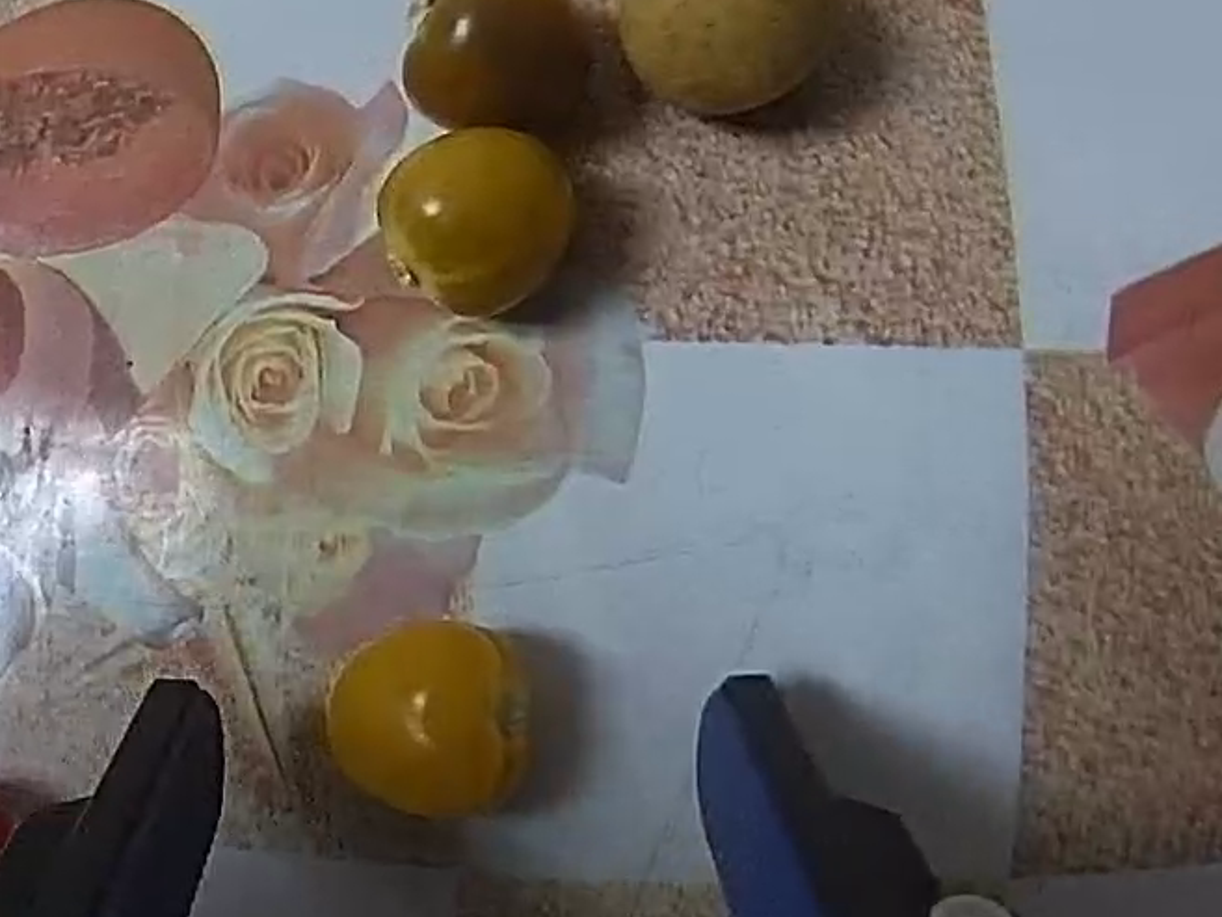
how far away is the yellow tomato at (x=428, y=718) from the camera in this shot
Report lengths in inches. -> 4.5 inches.
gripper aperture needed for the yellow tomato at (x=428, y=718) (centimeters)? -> 2.2 centimeters.
